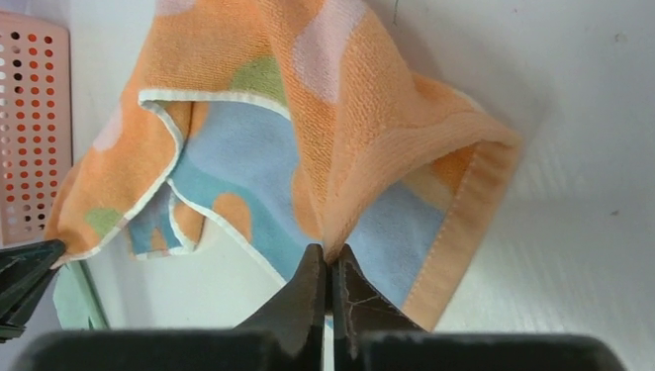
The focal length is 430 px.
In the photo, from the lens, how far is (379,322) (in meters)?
0.080

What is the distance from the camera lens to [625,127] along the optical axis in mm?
121

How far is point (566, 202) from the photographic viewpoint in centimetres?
13.3

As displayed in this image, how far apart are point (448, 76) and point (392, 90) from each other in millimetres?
32

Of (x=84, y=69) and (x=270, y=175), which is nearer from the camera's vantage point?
(x=270, y=175)

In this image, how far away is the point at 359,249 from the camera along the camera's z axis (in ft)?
0.630

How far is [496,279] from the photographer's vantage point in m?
0.152

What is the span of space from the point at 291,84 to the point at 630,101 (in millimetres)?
116

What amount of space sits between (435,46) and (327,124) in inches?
1.99

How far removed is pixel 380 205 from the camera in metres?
0.184

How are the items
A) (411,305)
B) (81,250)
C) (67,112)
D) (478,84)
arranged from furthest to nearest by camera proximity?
1. (67,112)
2. (81,250)
3. (411,305)
4. (478,84)

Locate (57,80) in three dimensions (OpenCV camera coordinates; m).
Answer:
(-0.327, -0.127, 0.526)

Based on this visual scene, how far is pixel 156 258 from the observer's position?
38.4cm

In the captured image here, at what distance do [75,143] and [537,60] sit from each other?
0.565 metres

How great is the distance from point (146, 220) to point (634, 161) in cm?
34.8

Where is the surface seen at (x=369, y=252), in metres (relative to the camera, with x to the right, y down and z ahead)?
(0.019, 0.030, 0.188)

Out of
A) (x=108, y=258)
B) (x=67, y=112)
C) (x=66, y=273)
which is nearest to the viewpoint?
(x=108, y=258)

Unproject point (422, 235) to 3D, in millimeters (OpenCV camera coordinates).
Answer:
(39, 20, 171)

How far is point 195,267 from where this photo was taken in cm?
32.9

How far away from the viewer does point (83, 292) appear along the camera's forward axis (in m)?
0.549

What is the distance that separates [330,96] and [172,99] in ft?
0.410

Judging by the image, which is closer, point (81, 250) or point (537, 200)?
point (537, 200)

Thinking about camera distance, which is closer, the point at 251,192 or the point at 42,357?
the point at 42,357
